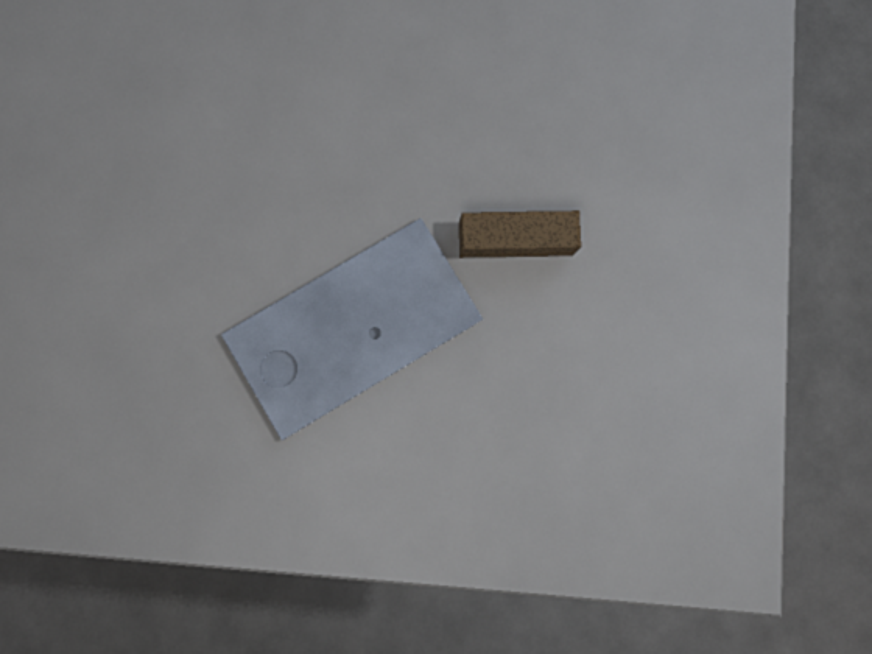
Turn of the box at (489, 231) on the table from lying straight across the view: 1 degree
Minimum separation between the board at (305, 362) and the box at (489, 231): 1.0 cm
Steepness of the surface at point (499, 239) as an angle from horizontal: 1 degree
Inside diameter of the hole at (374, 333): 0.9 cm
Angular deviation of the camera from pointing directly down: 7 degrees
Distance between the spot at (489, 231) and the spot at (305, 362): 15.8 cm
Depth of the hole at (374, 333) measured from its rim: 0.8 cm
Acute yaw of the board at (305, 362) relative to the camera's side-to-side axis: 31 degrees
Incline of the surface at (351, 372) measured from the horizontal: 0 degrees
